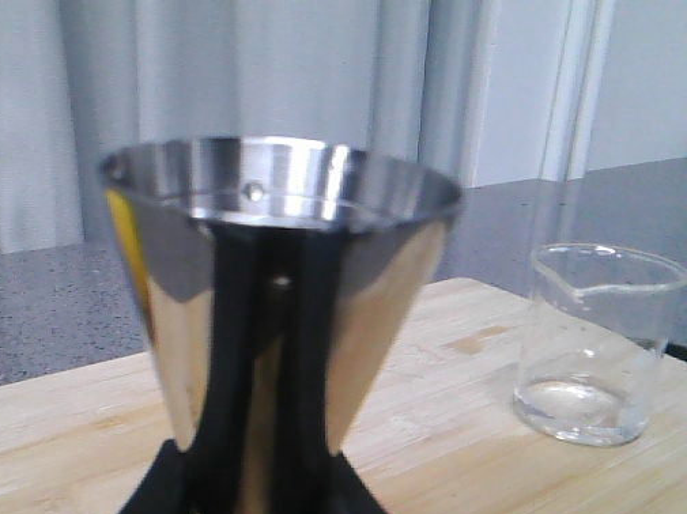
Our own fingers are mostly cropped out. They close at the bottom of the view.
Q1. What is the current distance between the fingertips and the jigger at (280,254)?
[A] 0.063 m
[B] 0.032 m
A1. A

